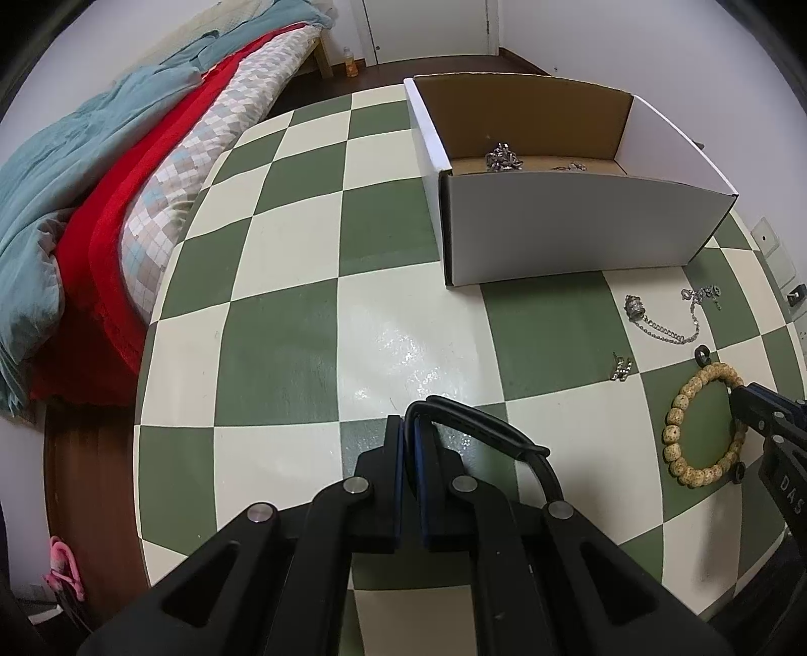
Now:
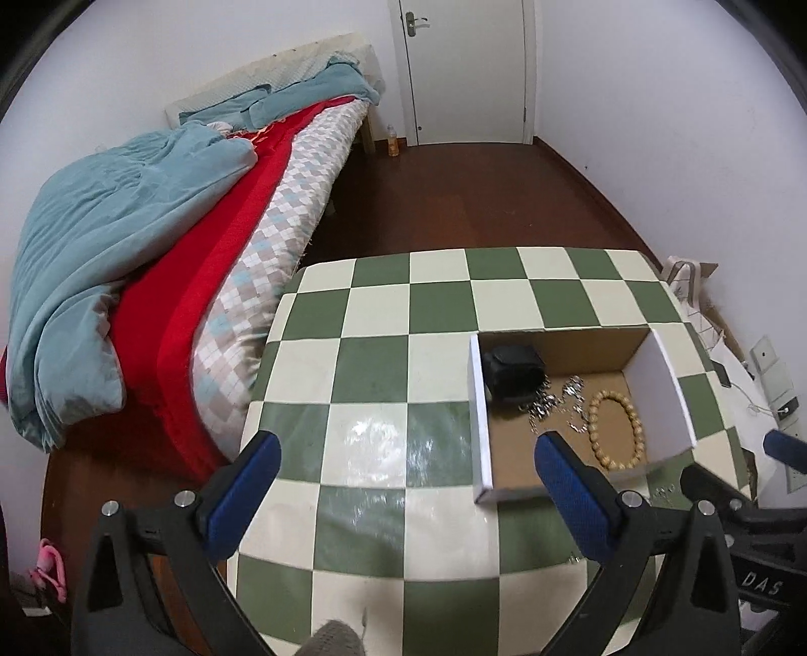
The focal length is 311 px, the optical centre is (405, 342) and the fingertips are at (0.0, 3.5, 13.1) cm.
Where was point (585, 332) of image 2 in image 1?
[551, 83]
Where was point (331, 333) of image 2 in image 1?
[262, 163]
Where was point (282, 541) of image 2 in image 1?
[183, 395]
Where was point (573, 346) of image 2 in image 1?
[544, 111]
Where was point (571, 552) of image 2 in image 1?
[616, 363]
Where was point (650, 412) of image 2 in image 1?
[662, 170]
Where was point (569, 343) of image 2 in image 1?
[535, 102]
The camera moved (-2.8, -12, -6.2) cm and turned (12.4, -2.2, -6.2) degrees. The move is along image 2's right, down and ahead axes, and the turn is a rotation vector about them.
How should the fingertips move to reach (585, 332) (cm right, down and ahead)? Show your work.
In image 1: (551, 83)
Lens distortion: too large to triangulate
Depth ≈ 22.4 cm
Right of the camera ≈ 14.7 cm
Down from the camera ≈ -0.9 cm
From the fingertips = (right, down, depth) − fingertips = (14.7, -0.9, 22.4) − (0.0, 3.5, 13.1) = (14.7, -4.4, 9.3) cm
Is that point where the fingertips would close? no
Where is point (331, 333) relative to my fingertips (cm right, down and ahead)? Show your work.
In image 1: (262, 163)
Lens distortion: too large to triangulate
Depth ≈ 33.7 cm
Right of the camera ≈ -8.2 cm
Down from the camera ≈ -1.0 cm
From the fingertips = (right, down, depth) − fingertips = (-8.2, -1.0, 33.7) − (0.0, 3.5, 13.1) = (-8.2, -4.5, 20.6) cm
Is that point where the fingertips would close? no
